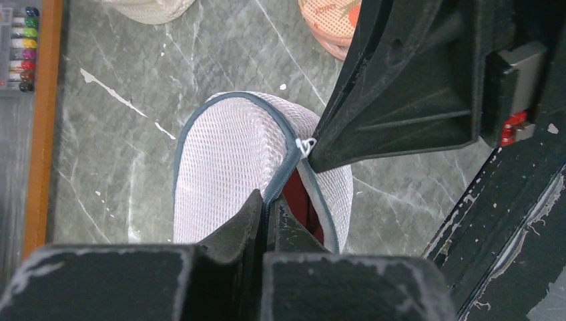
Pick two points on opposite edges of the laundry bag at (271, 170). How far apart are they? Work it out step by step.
Real size ≈ 12.7 cm
Edges: (174, 165), (351, 175)
Size in pixels = √((351 - 174)² + (175 - 165)²) = 177 px
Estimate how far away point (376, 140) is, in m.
0.14
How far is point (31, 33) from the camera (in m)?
0.31
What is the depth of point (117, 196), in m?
0.32
